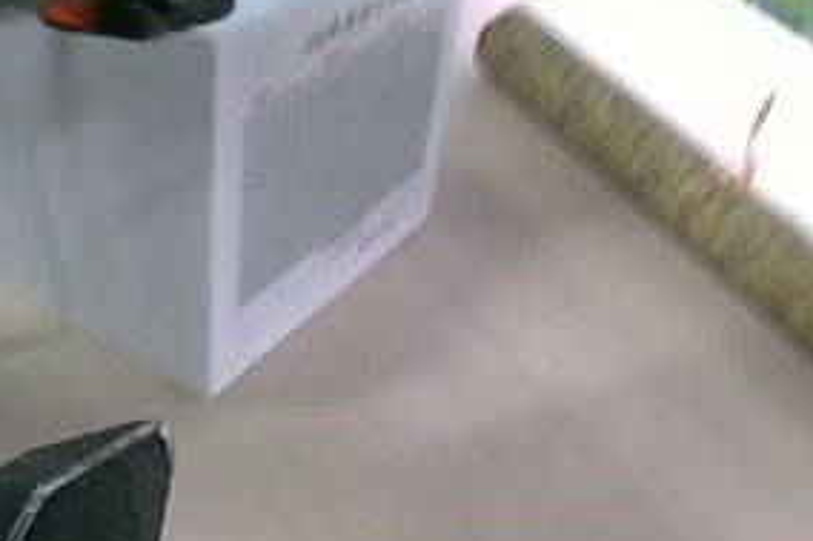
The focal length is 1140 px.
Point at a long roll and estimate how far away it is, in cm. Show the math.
Position in the image: (737, 233)
Edges: (687, 246), (743, 178)
Apparent span = √((743 − 687)² + (246 − 178)²) = 88 px
True span ≈ 3.9 cm
Distance = focal length × true span / apparent span = 1140 × 3.9 / 88 = 50.5 cm
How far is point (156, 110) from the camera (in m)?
0.348
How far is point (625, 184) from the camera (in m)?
0.552
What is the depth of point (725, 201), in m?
0.509
